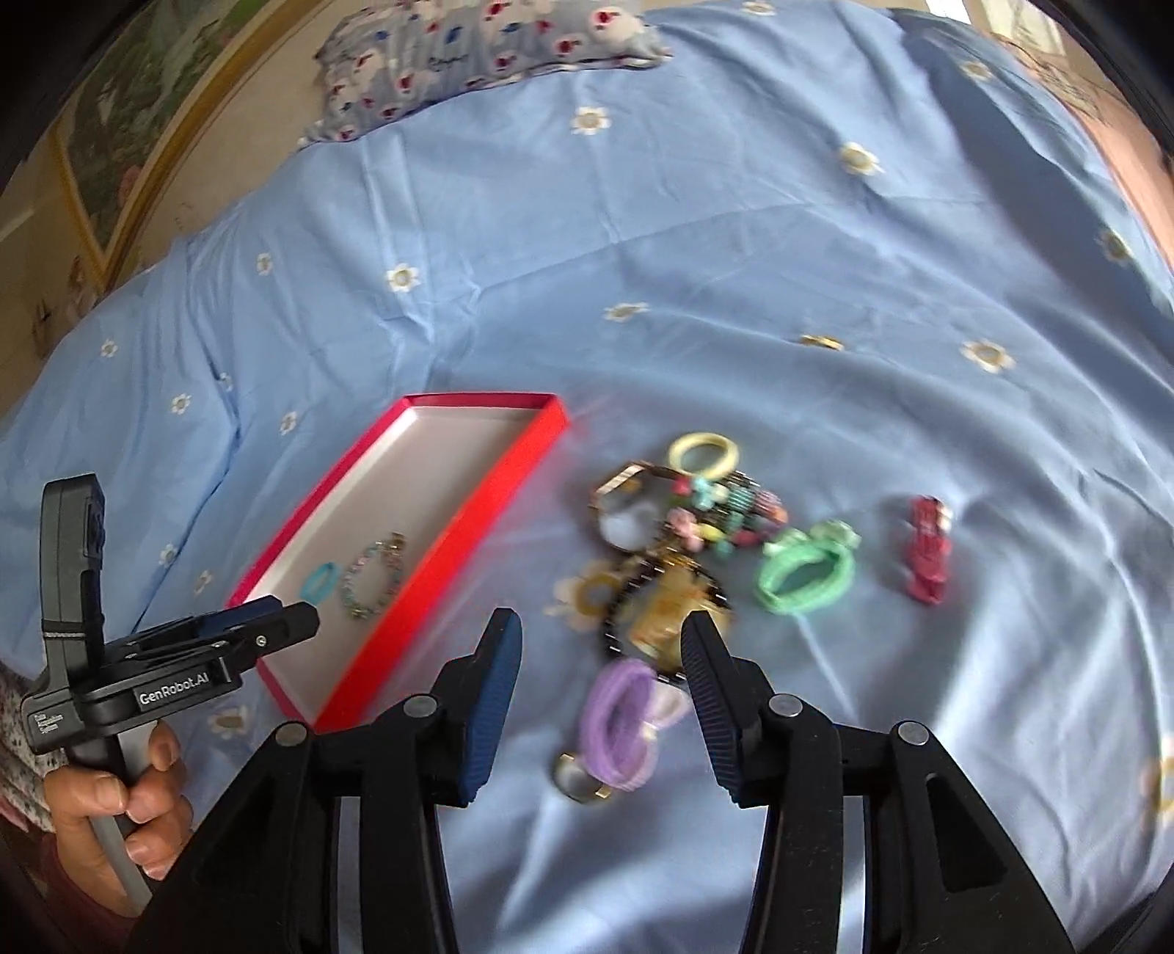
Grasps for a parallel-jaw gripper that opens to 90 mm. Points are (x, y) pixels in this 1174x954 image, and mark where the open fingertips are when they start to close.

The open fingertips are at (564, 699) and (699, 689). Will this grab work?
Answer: Yes

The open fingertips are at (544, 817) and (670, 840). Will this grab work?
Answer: No

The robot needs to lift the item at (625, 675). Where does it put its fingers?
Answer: [[564, 717], [690, 727]]

